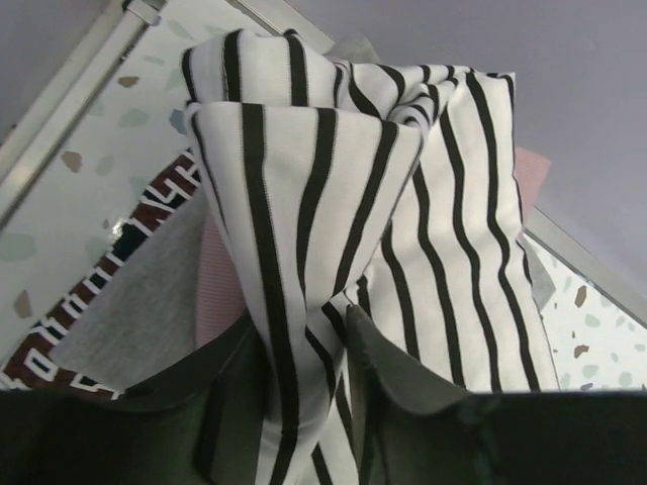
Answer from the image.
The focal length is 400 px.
How far must the arm move sideways so the gripper is aligned with the pink fabric at (531, 167)? Roughly is fine. 12cm right
The striped cloth at (360, 186): left or right of the hand? right
remaining TCP advance to the pink fabric at (531, 167)? Roughly is fine. 9cm
